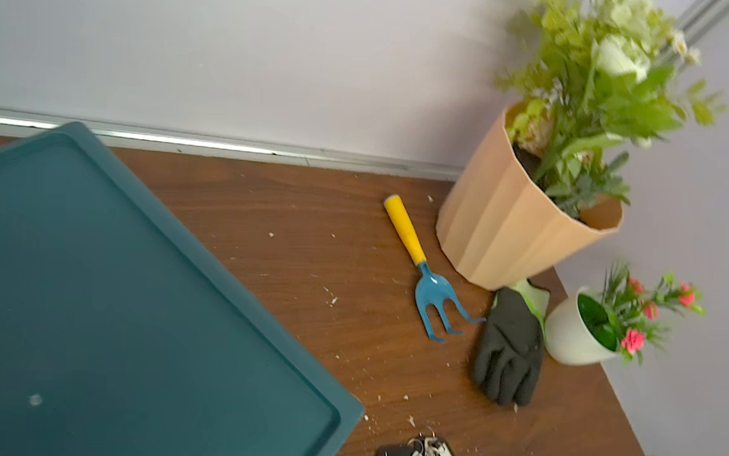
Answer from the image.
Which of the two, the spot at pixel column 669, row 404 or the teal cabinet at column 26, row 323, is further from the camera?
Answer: spot at pixel column 669, row 404
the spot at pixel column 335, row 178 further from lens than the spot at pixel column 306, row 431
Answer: Yes.
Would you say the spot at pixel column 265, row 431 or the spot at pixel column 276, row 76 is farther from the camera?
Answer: spot at pixel column 276, row 76
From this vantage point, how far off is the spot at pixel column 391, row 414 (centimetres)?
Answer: 45.5
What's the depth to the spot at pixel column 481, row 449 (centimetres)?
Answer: 48.1
